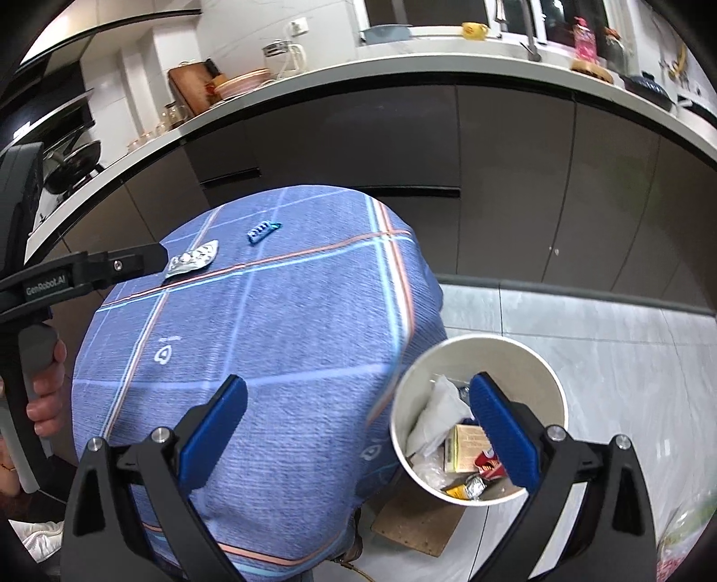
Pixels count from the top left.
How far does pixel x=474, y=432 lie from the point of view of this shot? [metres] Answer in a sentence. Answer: The depth is 0.356 metres.
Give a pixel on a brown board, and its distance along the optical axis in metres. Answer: x=419, y=524, 0.338 metres
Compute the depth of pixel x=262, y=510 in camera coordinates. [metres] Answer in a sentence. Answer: It's 0.136 metres away.
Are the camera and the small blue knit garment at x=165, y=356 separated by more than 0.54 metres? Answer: This image doesn't seem to have a small blue knit garment in it.
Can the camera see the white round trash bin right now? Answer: Yes.
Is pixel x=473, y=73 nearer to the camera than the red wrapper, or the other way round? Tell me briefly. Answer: Should be the red wrapper.
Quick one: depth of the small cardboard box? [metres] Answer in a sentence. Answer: I'd estimate 0.334 metres.
